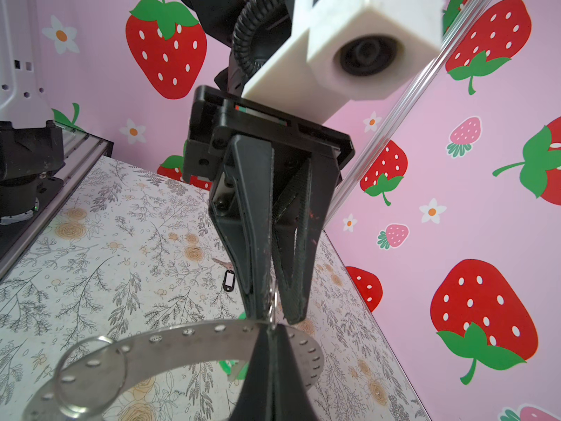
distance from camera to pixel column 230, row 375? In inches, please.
12.8
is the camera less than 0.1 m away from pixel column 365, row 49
yes
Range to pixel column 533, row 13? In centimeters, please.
53.7
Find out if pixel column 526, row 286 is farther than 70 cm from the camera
no
